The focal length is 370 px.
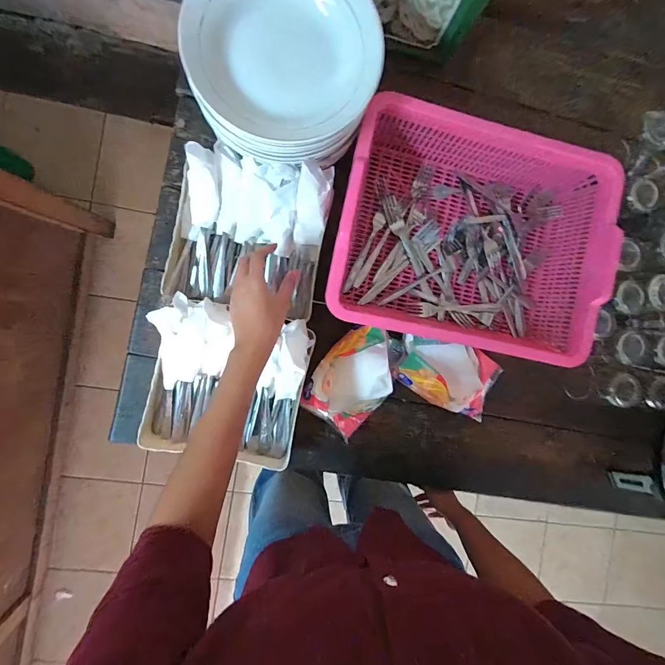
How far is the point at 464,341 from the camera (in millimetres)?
527

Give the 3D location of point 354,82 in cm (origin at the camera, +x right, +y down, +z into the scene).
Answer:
(2.6, -29.8, 42.2)

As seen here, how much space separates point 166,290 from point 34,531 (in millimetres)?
1019

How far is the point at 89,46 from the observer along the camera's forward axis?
3.870 feet

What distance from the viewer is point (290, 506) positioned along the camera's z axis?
71.0 centimetres

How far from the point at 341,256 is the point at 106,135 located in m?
1.140

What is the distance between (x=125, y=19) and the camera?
108.7 cm

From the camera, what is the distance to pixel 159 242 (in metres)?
0.567

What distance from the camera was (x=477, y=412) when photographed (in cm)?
62.4

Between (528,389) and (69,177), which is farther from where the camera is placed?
(69,177)

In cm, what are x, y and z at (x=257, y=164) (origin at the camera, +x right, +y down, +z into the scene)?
(-10.2, -23.0, 49.1)

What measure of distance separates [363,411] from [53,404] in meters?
0.941

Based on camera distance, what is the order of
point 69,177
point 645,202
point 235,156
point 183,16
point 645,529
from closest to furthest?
point 183,16
point 235,156
point 645,202
point 69,177
point 645,529

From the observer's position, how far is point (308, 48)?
16.05 inches

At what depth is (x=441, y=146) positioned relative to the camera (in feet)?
1.781

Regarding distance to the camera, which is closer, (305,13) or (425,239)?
(305,13)

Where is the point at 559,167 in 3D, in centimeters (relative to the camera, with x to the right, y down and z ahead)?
(35.4, -25.9, 55.5)

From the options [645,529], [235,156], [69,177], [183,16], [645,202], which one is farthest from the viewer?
[645,529]

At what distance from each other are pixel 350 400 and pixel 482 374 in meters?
0.233

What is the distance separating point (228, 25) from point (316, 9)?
100mm

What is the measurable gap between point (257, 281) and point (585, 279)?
0.475 m

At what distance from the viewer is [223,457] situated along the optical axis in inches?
15.70

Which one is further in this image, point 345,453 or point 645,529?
point 645,529
